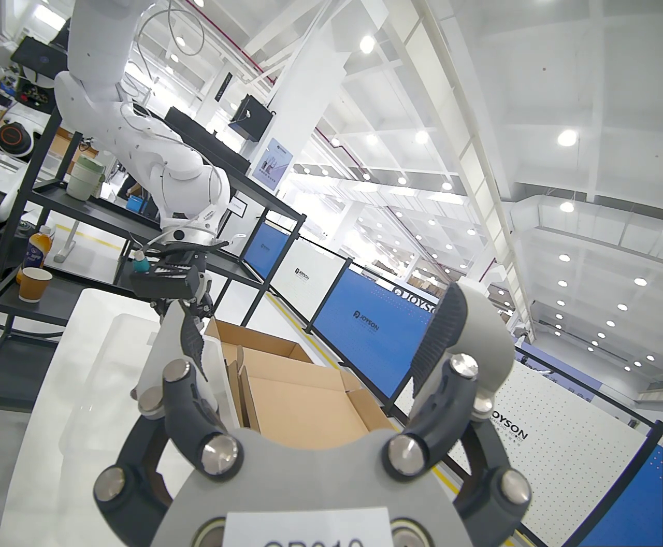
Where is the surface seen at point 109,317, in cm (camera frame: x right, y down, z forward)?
(-46.9, 10.1, 51.5)

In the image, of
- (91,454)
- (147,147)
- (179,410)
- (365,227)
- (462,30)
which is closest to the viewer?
(179,410)

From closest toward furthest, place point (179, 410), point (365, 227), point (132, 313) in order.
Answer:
point (179, 410) < point (132, 313) < point (365, 227)

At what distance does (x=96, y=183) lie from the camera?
77.1cm

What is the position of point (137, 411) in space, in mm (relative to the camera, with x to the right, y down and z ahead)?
(-291, 216, 365)

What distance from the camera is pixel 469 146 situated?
3.454 meters

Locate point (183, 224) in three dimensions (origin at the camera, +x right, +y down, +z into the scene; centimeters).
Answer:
(-22.1, -7.0, 37.5)

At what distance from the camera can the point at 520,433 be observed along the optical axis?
1.469 metres

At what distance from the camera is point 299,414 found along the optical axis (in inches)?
16.84

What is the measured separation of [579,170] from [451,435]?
5.013 m

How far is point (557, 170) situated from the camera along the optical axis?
11.485ft

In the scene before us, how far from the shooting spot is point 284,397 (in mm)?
447

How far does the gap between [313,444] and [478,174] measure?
175.50 inches

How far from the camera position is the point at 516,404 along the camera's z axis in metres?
1.533

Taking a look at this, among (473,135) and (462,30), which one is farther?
(473,135)

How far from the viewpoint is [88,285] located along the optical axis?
84.6 centimetres

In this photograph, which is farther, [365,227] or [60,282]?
[365,227]

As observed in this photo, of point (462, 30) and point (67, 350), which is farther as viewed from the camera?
point (462, 30)

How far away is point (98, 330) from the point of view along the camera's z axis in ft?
1.525

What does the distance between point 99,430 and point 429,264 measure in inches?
264.98

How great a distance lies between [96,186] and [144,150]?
0.663 m

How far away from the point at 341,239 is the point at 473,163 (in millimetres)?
3419

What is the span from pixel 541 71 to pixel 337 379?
401.2cm
